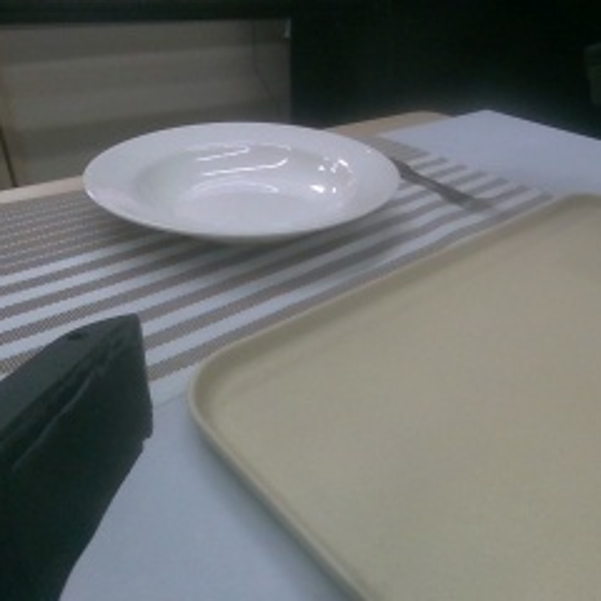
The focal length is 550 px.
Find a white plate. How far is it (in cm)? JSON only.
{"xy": [226, 181], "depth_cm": 42.6}
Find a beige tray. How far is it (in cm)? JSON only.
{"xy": [429, 419], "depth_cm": 23.0}
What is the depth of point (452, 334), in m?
0.282
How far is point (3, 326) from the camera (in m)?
0.269
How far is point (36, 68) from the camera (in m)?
1.298
